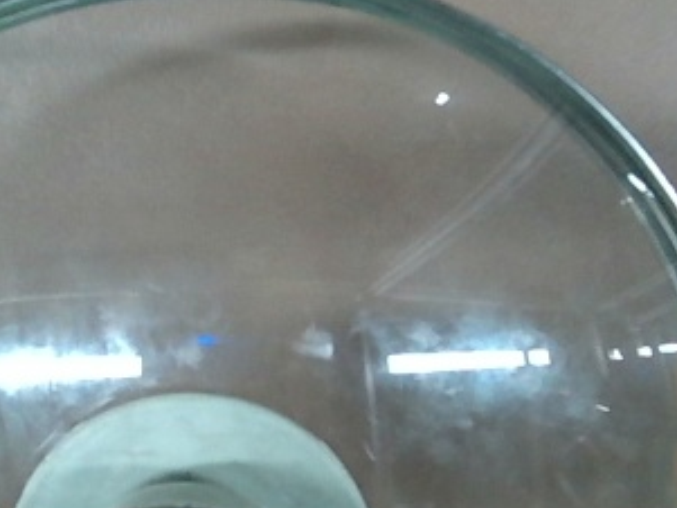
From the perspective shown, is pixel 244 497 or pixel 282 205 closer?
pixel 244 497

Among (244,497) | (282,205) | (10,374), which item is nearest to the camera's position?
(244,497)

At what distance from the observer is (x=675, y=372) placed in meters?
0.250

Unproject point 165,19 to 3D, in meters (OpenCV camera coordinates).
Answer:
(-0.052, -0.070, 0.258)

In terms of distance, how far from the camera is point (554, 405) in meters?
0.266

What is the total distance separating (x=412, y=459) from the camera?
0.273m

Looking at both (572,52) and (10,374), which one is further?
(572,52)

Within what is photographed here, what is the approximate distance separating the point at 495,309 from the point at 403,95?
0.230ft

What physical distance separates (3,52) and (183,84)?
5.3 centimetres

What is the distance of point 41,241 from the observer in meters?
0.260

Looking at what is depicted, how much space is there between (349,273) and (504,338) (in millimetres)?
51

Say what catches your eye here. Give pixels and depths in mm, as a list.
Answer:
- lid [187, 284]: 269 mm

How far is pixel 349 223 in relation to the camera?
271 millimetres

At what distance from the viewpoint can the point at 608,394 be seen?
260 millimetres

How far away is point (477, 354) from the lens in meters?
0.271

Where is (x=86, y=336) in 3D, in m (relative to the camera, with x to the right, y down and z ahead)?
(-0.078, 0.025, 0.263)

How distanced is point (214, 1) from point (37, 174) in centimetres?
7.5

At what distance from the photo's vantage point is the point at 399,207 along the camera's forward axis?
27.1 centimetres
